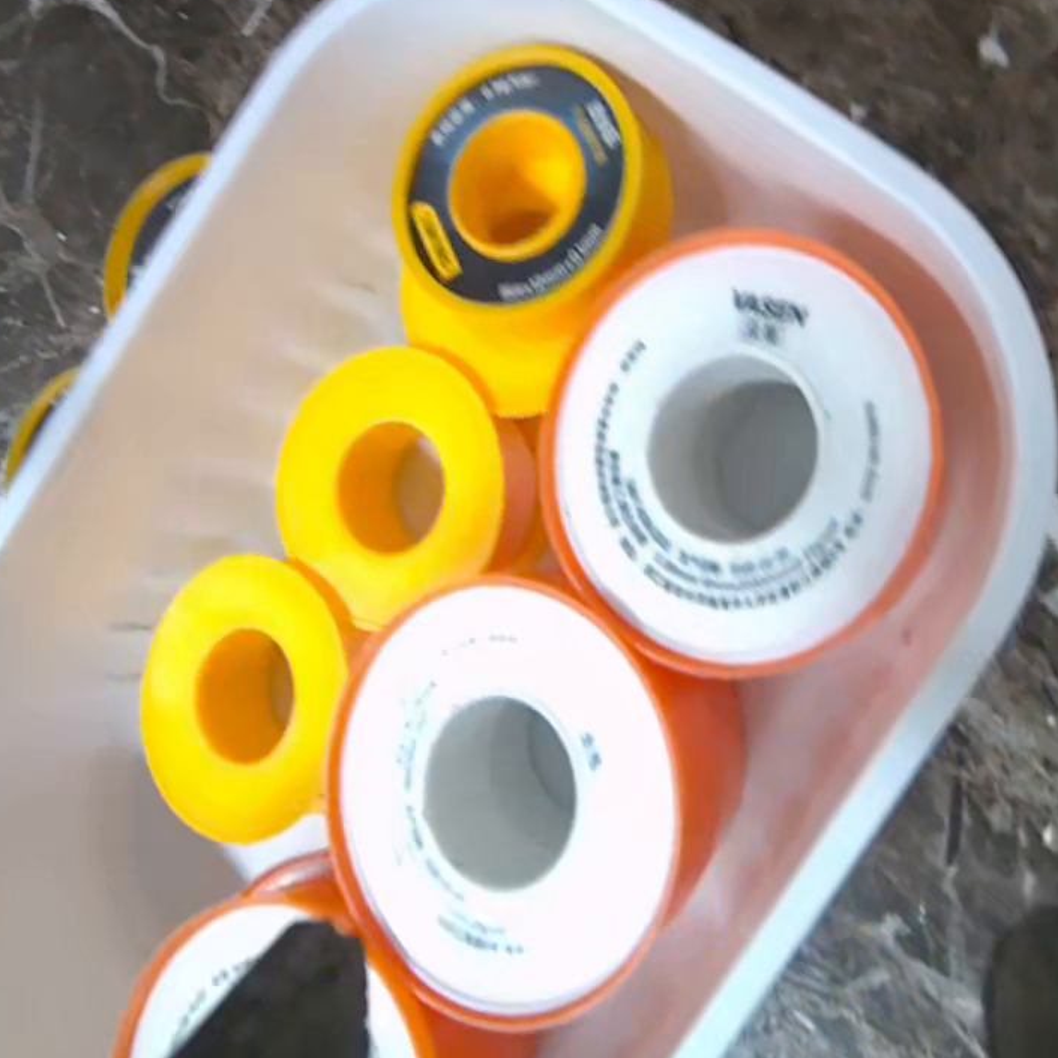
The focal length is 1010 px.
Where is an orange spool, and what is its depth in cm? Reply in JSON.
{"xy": [535, 763], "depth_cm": 18.8}
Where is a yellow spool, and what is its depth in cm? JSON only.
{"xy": [245, 676], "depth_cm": 23.4}
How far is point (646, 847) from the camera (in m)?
0.171
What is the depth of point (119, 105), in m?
0.291
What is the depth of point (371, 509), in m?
0.228
